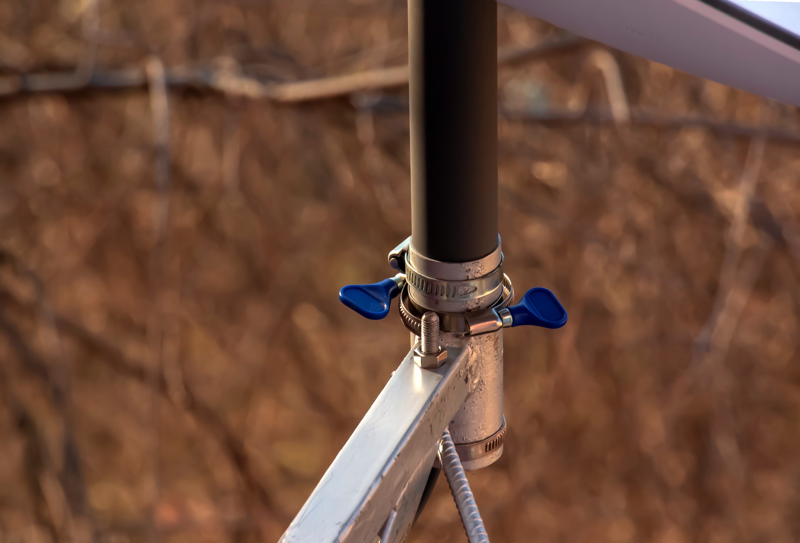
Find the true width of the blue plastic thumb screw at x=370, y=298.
around 0.017 m
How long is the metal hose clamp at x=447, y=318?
around 0.057 m
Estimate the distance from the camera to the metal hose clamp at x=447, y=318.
around 0.571 m
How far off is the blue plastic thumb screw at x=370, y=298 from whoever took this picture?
around 0.568 m
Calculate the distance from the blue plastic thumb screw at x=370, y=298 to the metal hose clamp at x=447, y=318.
around 0.039 m
